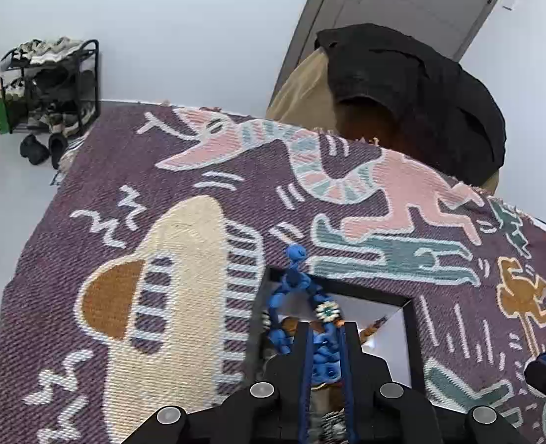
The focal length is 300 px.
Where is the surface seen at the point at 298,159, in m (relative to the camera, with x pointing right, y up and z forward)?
(0.029, 0.075, 0.362)

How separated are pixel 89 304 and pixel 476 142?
0.692 meters

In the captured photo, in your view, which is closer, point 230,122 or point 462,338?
point 462,338

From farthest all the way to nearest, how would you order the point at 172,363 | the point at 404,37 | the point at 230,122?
the point at 404,37 → the point at 230,122 → the point at 172,363

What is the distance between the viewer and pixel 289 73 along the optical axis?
1.482m

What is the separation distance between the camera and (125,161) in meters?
0.290

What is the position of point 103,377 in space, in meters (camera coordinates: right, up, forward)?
(-0.117, -0.097, 0.160)

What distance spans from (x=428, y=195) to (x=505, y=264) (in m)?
0.159

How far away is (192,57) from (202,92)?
21.9 cm

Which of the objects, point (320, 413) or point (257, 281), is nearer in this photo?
point (320, 413)

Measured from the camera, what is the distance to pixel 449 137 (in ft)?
1.746

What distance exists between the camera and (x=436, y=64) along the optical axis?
52.1 centimetres

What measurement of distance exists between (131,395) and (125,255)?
110 millimetres

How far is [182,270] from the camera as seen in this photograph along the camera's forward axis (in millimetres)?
230

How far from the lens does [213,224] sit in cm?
26.8

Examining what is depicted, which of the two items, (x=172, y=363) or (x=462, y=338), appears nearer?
(x=172, y=363)

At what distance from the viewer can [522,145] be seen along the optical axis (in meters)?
0.896

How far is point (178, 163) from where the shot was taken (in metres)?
0.311

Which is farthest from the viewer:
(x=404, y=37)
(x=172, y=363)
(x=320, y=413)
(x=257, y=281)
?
(x=404, y=37)

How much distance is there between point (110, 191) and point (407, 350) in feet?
0.933

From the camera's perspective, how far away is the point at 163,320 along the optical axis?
7.84 inches

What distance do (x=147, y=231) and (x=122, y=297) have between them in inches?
2.49

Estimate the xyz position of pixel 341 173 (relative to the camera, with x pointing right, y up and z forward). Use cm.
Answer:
(8.3, 6.1, 36.6)
